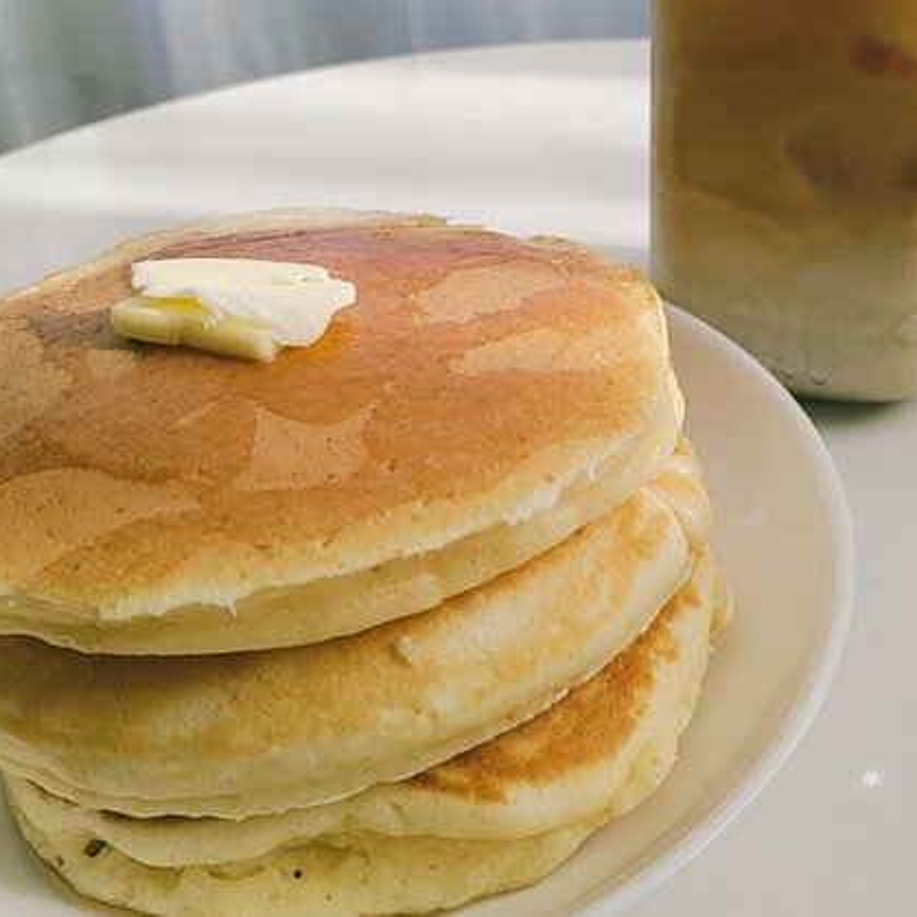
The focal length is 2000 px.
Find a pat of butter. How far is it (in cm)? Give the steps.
Pixel: (230, 305)
Endpoints: (112, 307), (353, 300)
Size in the image = √((353 - 112)² + (307 - 300)²) = 241 px
True size ≈ 4.2 cm
Depth = focal length × true size / size in the image = 2000 × 4.2 / 241 = 34.9 cm
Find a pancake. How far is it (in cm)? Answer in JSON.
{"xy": [265, 447], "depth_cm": 31.6}
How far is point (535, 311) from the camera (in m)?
0.348
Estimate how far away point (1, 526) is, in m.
0.311
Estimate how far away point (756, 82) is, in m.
0.401
